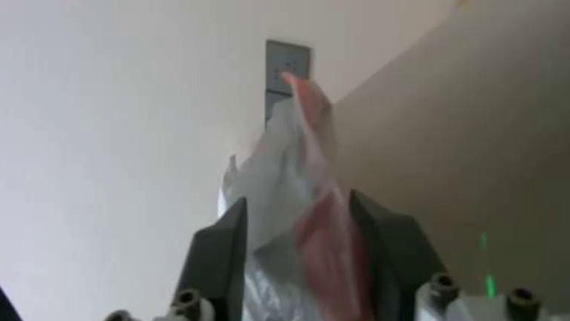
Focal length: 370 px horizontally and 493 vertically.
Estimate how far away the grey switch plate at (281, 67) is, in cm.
78.2
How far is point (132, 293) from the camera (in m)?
1.45
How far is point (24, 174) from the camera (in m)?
1.18
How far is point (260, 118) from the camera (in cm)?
84.1
